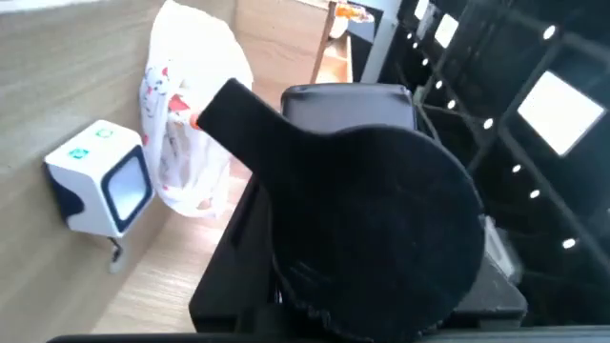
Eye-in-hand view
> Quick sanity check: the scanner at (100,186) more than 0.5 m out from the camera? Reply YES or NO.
NO
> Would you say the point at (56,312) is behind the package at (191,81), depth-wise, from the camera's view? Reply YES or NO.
NO
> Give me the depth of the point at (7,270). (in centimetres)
about 31.9 cm
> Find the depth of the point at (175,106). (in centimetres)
about 50.7 cm
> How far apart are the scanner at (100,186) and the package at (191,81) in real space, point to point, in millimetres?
about 254 mm
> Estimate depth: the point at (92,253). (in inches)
about 18.2 in
